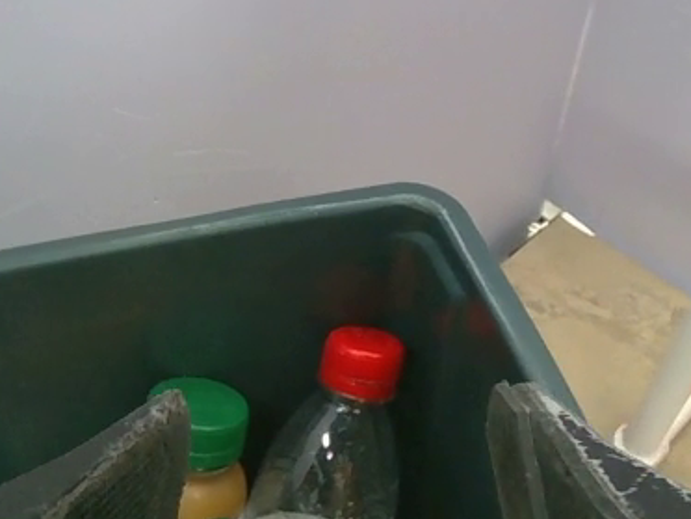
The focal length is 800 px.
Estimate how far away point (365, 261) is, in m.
0.308
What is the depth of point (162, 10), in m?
0.362
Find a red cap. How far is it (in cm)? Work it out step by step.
Location: (359, 363)
Endpoints: (324, 353), (398, 372)
Apparent span = √((398 − 324)² + (372 − 353)²) = 76 px
True span ≈ 3.0 cm
Distance from the camera = focal length × true span / apparent span = 800 × 3.0 / 76 = 31.6 cm
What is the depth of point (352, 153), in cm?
52.6
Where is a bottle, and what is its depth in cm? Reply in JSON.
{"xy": [212, 503], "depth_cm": 31.1}
